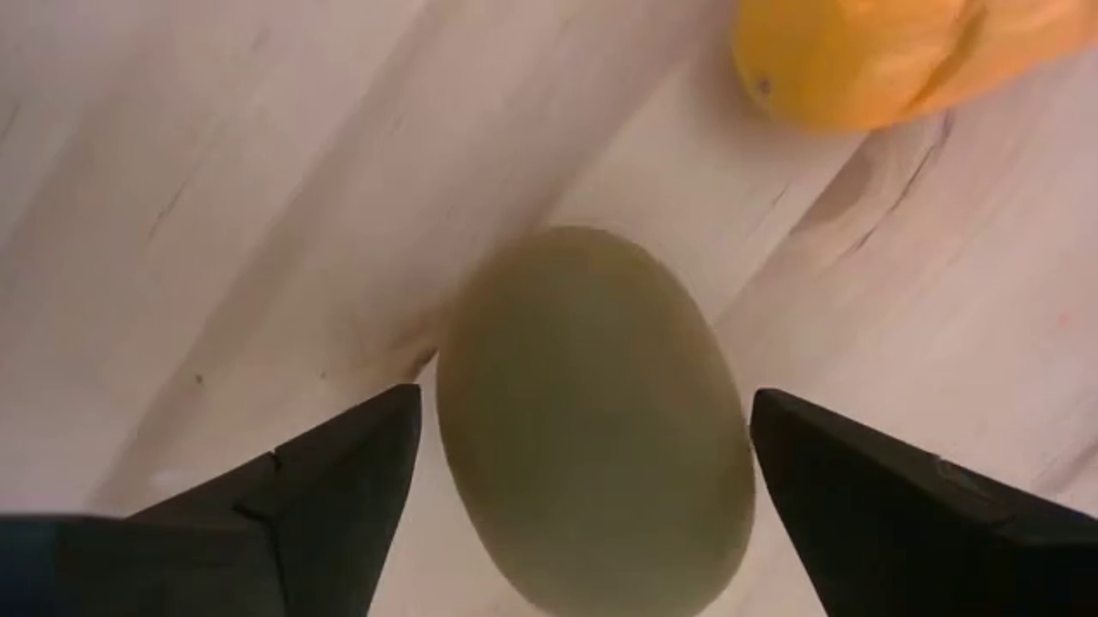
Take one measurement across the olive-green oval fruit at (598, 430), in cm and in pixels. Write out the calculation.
True size ≈ 5.3 cm
Edges: (457, 481), (732, 383)
Size in pixels = √((732 - 457)² + (481 - 383)²) = 292 px
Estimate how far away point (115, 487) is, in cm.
13.0
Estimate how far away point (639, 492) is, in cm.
9.1
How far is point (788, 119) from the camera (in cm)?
10.2
